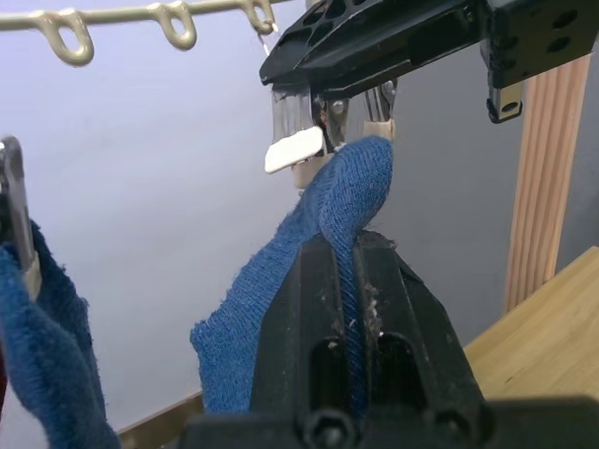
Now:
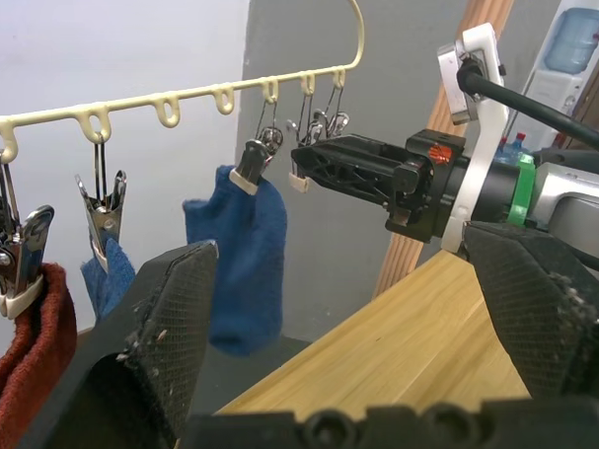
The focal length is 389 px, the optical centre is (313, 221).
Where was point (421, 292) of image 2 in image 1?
[571, 306]
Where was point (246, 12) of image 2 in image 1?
hidden
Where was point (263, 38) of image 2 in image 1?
hidden
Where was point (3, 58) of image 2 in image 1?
[102, 138]
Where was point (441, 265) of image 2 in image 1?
[597, 266]
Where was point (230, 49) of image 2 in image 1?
hidden
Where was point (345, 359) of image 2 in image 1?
hidden
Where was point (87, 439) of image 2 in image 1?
on the gripper
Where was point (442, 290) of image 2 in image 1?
out of view
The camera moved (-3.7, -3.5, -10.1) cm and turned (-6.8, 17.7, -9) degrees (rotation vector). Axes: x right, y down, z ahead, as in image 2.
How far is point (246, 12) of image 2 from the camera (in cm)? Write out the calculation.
Same point in image 1: hidden, so can't triangulate
Estimated depth ≈ 93.0 cm
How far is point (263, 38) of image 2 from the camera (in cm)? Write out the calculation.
Same point in image 1: hidden, so can't triangulate
Estimated depth ≈ 88.8 cm
